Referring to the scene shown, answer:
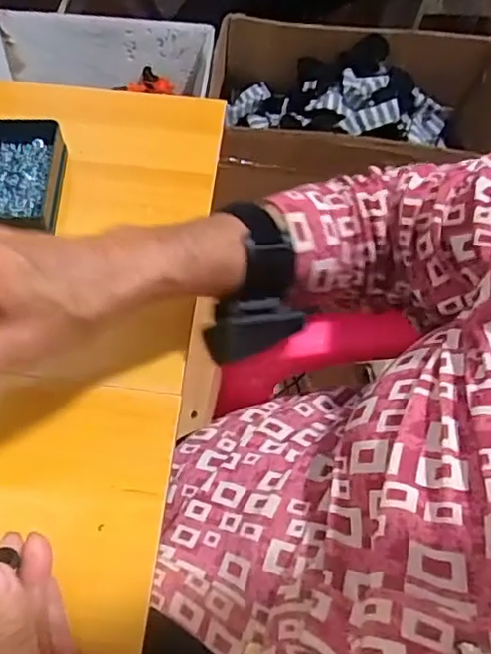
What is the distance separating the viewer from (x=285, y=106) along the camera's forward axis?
1.06 m

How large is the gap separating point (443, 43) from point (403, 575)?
99.8 centimetres

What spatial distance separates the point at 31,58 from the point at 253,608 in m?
1.04

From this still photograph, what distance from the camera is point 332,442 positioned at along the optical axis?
36.1cm

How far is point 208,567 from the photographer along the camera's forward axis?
1.120ft

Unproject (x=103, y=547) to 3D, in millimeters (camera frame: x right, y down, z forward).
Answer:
(-83, 128, 345)

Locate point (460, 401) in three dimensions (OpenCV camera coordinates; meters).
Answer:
(0.094, 0.032, 0.273)

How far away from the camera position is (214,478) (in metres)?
0.38

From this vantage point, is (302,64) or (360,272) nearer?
(360,272)

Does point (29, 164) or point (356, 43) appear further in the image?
point (356, 43)

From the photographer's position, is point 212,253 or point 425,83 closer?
point 212,253

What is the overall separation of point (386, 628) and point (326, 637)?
4.7 centimetres

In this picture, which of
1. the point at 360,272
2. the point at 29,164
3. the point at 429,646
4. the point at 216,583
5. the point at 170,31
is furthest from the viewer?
the point at 170,31

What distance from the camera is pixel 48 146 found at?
0.49m

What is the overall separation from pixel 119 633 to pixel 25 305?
0.19 m

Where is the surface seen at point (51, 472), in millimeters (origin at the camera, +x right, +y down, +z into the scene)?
(-120, 89, 358)

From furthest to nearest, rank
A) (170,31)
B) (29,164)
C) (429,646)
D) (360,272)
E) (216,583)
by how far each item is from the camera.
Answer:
(170,31) → (29,164) → (360,272) → (216,583) → (429,646)

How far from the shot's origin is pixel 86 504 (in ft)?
1.16

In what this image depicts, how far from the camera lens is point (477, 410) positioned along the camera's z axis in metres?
0.26

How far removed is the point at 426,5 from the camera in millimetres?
1019

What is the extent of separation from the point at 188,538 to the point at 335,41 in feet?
2.94

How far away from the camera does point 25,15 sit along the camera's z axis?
0.97m

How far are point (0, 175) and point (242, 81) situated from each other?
723mm
